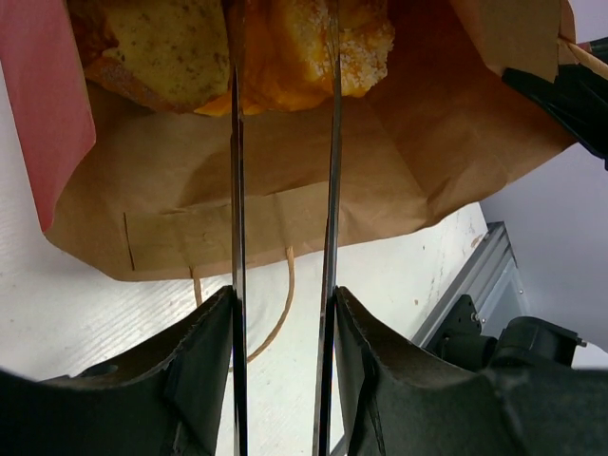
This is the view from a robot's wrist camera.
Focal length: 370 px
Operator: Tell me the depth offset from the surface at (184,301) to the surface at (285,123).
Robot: 1.9 inches behind.
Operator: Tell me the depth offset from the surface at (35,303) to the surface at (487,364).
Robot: 8.1 inches behind.
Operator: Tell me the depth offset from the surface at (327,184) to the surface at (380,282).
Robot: 6.4 inches behind.
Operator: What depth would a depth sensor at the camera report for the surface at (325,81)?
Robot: Looks like 9.9 inches.
